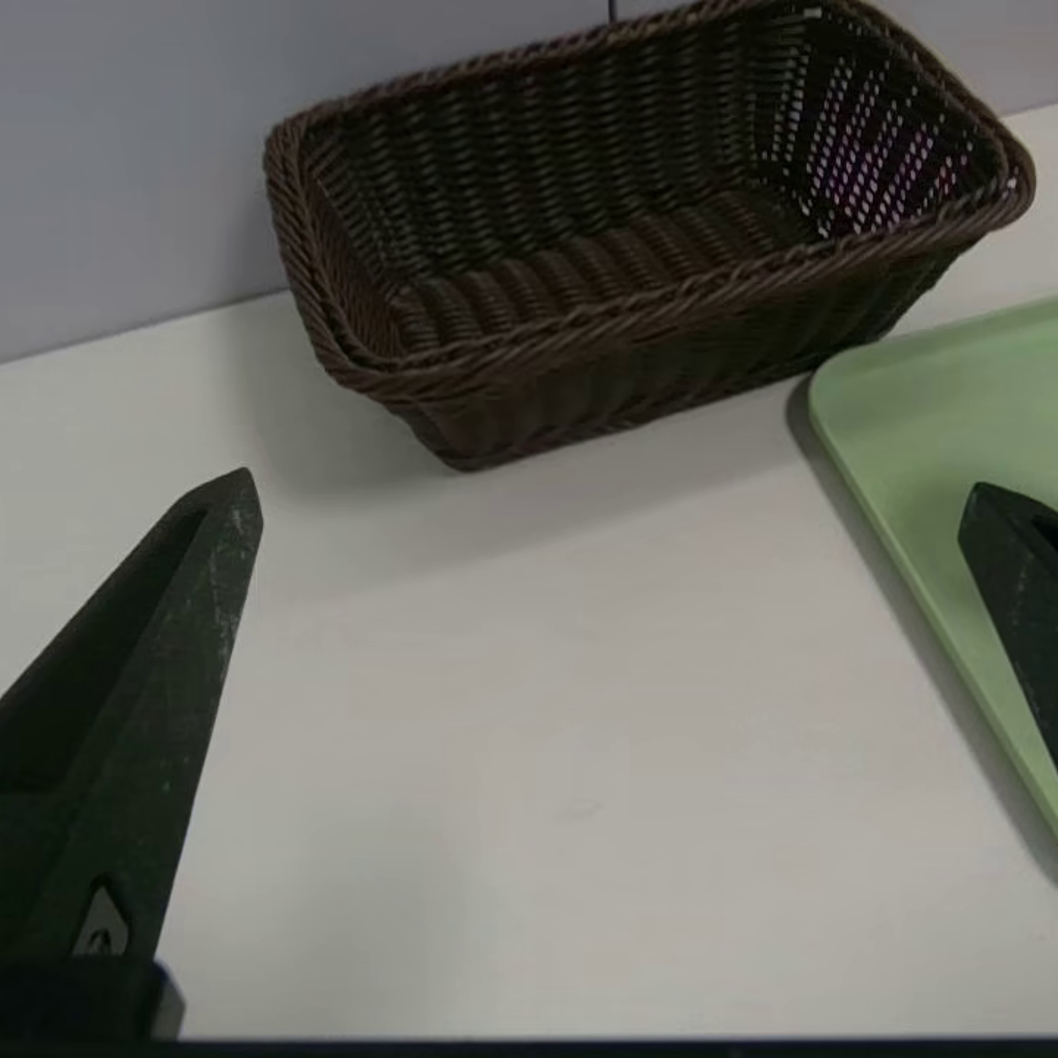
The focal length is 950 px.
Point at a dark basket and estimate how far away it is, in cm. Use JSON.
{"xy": [631, 210], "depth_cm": 51.9}
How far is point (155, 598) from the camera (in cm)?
9.7
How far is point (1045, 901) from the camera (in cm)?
30.5
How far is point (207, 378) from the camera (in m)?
0.50
